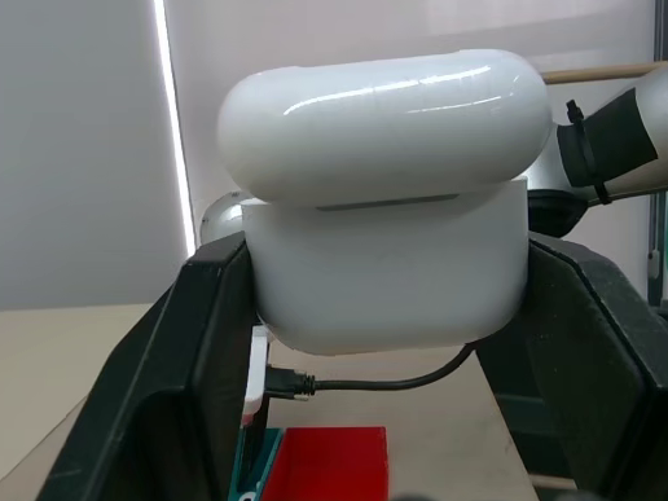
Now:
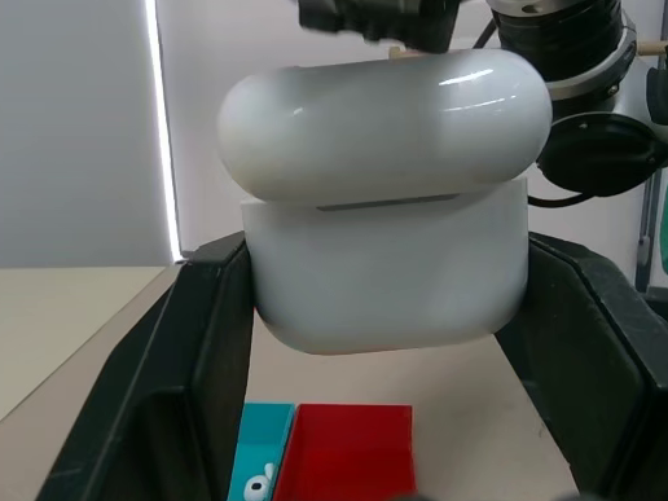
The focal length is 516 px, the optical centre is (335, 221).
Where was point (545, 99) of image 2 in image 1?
on the gripper
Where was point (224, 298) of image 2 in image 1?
on the gripper
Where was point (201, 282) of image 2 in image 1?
on the gripper
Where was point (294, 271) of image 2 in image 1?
moved
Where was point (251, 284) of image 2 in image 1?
on the gripper
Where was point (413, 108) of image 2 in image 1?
moved
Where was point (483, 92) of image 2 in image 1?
moved
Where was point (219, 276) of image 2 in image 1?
on the gripper
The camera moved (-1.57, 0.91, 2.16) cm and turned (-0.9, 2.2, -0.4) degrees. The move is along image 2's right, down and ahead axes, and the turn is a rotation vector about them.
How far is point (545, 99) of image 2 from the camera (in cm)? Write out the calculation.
Match in image 1: it moves with the camera, so can't triangulate
Depth by eye ≈ 7.7 cm
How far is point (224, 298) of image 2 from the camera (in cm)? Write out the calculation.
Match in image 1: it moves with the camera, so can't triangulate
Depth by eye ≈ 7.6 cm
